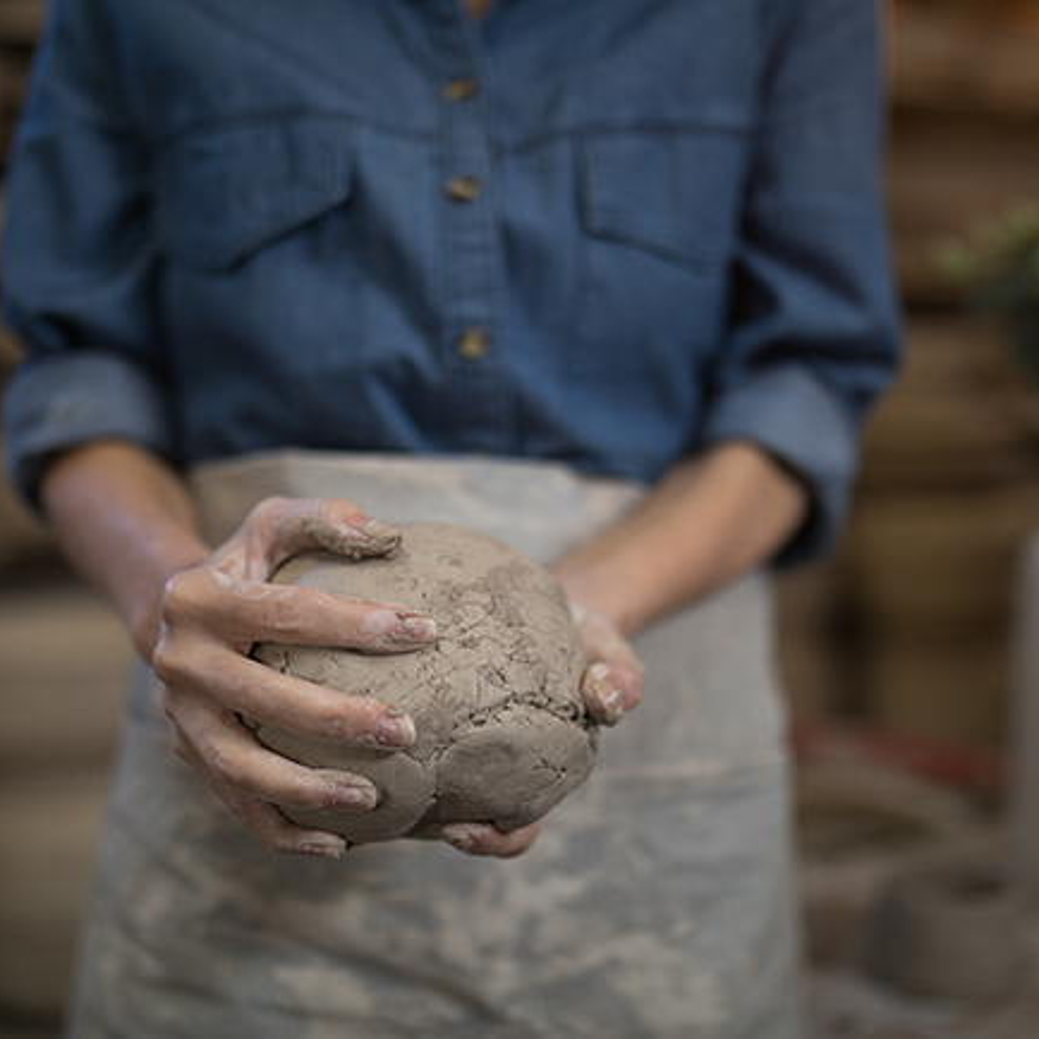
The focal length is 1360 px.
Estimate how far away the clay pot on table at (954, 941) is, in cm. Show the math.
Endpoints: (864, 955), (1024, 955)
Real span ≈ 18.1 cm
Span in pixels = 1024 - 864 = 160 px
Distance = focal length * real span / span in pixels = 1360 * 18.1 / 160 = 153.9 cm
